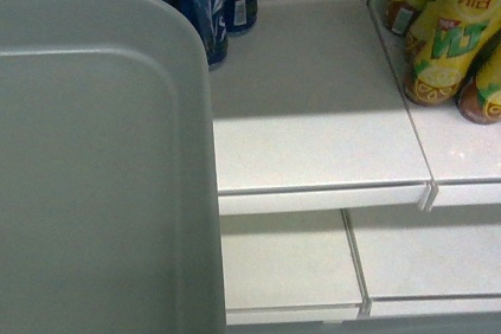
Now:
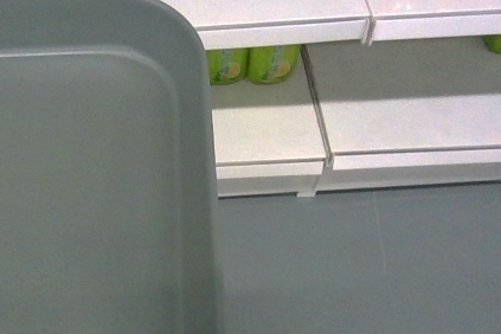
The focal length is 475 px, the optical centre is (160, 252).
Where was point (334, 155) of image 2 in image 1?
[372, 301]
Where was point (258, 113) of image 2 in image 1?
[282, 241]
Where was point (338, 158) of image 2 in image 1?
[376, 303]
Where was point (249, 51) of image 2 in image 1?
hidden
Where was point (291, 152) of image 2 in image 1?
[322, 294]
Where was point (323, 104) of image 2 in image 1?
[358, 232]
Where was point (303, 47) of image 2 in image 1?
hidden
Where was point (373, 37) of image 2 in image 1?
[434, 202]
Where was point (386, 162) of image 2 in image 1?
[432, 309]
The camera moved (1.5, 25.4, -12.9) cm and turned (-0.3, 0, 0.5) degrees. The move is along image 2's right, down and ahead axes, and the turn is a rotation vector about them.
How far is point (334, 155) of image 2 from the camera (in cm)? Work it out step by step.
Match in image 1: (372, 301)
Lens distortion: small
Corrected for the turn = (372, 301) rotated by (0.3, 0, -0.5) degrees = (372, 297)
Shift in y = 297 − 155 = 142 px
Pixels from centre = 297 − 252 = 45 px
Depth = (focal length × move down − pixels from centre × move ahead) / shift = (475 × 25.4 − 45 × (-12.9)) / 142 = (12065 − (-580.5)) / 142 = 12645.5 / 142 = 89.1 cm
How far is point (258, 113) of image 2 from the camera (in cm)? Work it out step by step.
Match in image 1: (282, 241)
Lens distortion: small
Corrected for the turn = (282, 241) rotated by (0.3, 0, -0.5) degrees = (282, 237)
Shift in y = 237 − 113 = 124 px
Pixels from centre = 237 − 252 = -15 px
Depth = (focal length × move down − pixels from centre × move ahead) / shift = (475 × 25.4 − (-15) × (-12.9)) / 124 = (12065 − 193.5) / 124 = 11871.5 / 124 = 95.7 cm
